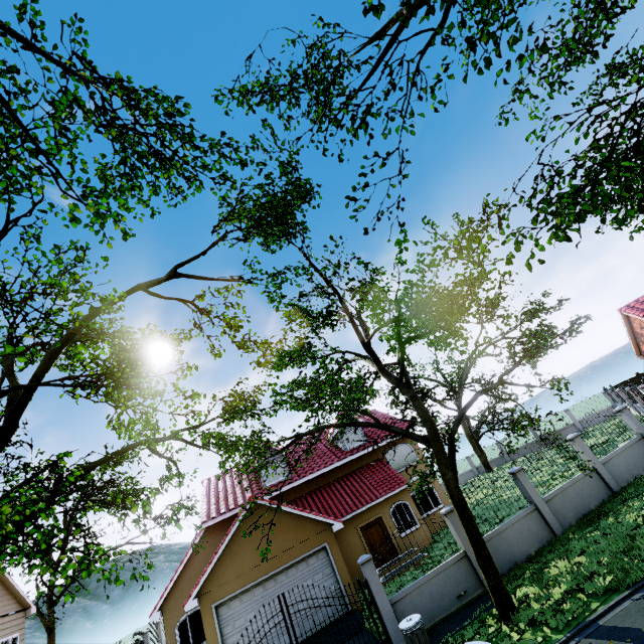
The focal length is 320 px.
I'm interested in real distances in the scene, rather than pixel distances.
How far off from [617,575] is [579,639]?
94.6 inches

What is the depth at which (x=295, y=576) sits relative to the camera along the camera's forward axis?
14.0 meters

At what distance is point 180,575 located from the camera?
58.8 ft

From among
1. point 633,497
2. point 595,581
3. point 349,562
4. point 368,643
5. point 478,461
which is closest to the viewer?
point 595,581

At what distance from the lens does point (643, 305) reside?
20859mm

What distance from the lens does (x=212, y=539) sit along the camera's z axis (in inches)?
747

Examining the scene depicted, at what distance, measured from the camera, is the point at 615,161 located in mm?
4941

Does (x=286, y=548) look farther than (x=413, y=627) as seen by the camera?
Yes

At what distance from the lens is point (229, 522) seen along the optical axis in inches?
770

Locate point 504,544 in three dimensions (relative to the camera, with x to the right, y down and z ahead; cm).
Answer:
(677, 826, 1194)

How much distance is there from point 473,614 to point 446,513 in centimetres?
295

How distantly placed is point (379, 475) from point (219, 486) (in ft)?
37.0

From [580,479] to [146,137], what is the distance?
64.4 ft

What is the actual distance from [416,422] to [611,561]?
6.34 meters

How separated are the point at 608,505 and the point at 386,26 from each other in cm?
1770

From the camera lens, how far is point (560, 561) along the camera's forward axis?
9852 millimetres

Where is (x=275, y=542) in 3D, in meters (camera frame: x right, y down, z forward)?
(-2.10, 9.89, 14.42)

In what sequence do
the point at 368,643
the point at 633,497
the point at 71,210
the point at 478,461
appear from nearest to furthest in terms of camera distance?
1. the point at 71,210
2. the point at 368,643
3. the point at 633,497
4. the point at 478,461

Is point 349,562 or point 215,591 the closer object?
point 215,591

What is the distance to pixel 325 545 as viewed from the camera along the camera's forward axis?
48.3 ft

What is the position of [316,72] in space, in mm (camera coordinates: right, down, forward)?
(-139, -6266, 8102)

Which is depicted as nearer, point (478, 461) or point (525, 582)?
point (525, 582)

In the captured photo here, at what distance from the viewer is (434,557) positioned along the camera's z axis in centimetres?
1642
